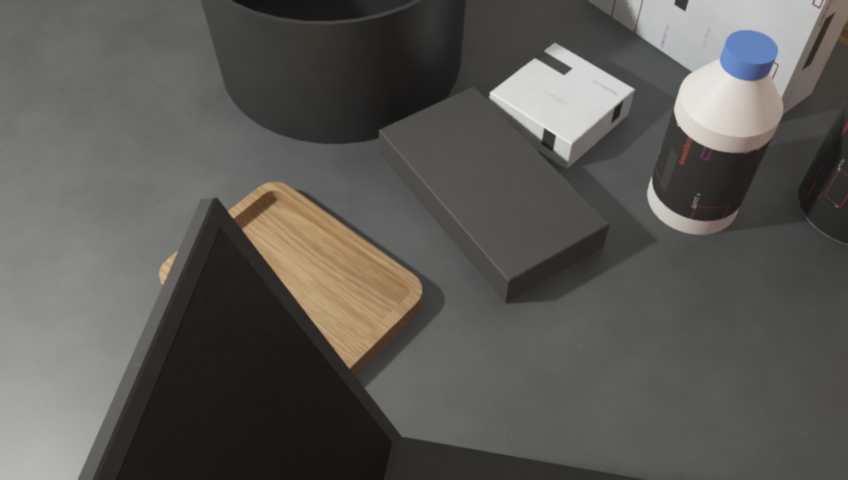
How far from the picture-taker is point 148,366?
30.9 centimetres

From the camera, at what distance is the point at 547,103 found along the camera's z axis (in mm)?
643

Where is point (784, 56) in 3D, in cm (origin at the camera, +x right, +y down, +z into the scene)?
(25.6, -13.1, 62.4)

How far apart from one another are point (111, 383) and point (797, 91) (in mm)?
528

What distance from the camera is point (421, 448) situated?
0.499 metres

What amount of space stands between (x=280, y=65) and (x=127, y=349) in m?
0.213

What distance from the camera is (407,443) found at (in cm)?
50.1

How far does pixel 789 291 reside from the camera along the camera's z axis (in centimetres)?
57.8

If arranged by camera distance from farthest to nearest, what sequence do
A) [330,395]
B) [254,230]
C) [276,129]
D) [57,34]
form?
1. [57,34]
2. [276,129]
3. [254,230]
4. [330,395]

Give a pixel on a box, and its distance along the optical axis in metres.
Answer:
(562, 104), 0.642 metres

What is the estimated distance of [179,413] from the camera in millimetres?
322

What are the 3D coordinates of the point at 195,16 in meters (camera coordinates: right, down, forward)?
(-0.193, -0.189, 0.743)

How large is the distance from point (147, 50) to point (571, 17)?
1.160 feet

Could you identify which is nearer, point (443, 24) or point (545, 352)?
point (545, 352)

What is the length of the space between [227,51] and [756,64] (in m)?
0.353

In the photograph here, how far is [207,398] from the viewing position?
33.8cm

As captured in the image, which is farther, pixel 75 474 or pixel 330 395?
pixel 75 474

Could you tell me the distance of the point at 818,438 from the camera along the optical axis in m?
0.516
